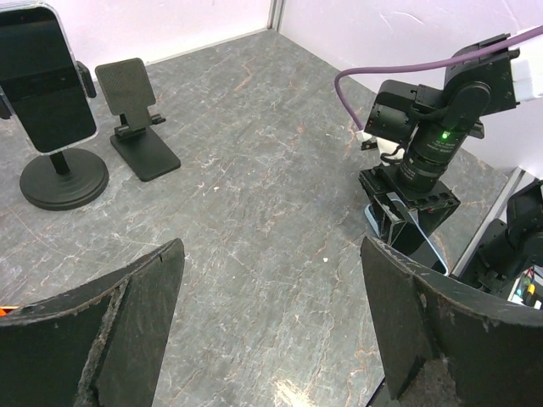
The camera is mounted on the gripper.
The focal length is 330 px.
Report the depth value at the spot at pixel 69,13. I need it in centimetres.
56.7
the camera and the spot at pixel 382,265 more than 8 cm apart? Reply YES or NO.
YES
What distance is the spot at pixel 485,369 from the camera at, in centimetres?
6.2
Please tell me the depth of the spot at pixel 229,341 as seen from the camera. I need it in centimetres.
39.1
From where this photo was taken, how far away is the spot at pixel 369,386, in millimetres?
389
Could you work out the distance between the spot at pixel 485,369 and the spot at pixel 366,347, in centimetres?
39.2
